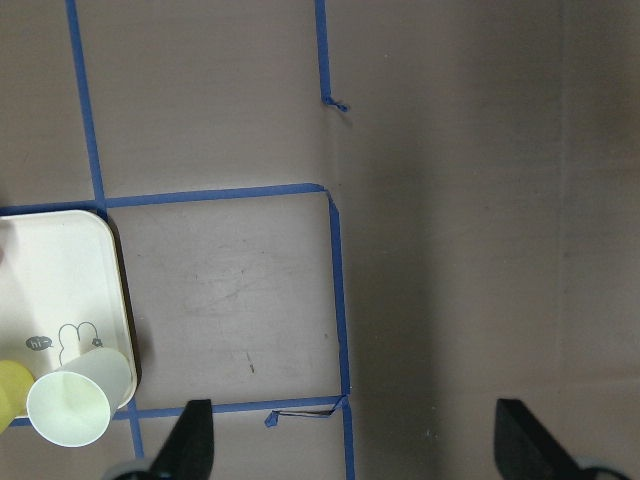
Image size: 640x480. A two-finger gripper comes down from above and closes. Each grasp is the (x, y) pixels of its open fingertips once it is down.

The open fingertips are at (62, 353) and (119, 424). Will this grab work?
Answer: Yes

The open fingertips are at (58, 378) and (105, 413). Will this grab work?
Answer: No

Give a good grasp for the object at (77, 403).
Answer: [[48, 363], [118, 423]]

